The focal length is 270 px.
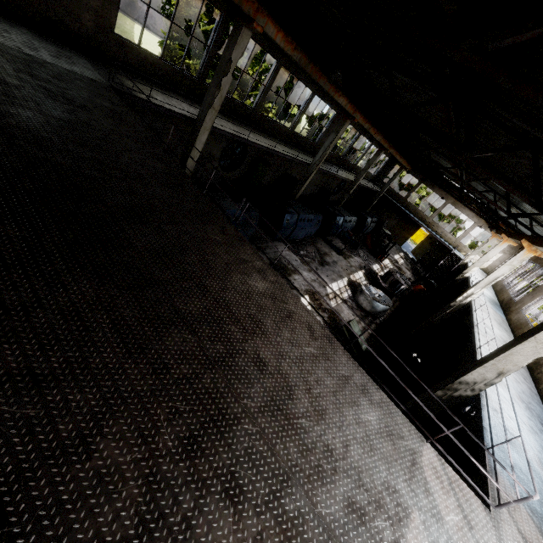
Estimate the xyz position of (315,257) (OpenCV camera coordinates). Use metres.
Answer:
(2.88, -0.92, 17.91)

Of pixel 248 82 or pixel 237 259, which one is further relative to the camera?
pixel 248 82

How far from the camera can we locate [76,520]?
182 centimetres

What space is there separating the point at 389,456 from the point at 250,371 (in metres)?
2.27

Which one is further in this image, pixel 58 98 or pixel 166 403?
pixel 58 98

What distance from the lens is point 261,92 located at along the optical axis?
15.2 meters

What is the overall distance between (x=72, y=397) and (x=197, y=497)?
1338mm

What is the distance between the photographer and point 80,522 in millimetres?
1824

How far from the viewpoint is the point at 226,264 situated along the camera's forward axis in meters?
4.86

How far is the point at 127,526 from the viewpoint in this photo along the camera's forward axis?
193 cm

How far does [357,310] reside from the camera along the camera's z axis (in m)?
15.9

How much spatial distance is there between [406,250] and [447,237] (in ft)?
22.1

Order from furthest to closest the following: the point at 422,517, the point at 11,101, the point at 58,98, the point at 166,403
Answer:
the point at 58,98 > the point at 11,101 > the point at 422,517 > the point at 166,403

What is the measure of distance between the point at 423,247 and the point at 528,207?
20113mm

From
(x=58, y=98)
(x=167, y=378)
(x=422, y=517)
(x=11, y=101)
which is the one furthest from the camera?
(x=58, y=98)

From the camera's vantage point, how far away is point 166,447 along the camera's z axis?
7.85 ft

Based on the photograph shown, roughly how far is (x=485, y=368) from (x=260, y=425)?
20.8 ft

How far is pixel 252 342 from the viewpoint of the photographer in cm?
385

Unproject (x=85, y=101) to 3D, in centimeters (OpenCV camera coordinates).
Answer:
(-447, -408, 652)

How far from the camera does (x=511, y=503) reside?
3.80 meters

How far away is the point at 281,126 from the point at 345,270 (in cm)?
1073

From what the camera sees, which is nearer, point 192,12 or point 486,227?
point 192,12

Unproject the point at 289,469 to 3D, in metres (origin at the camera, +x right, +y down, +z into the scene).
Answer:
(0.19, 2.08, 2.84)
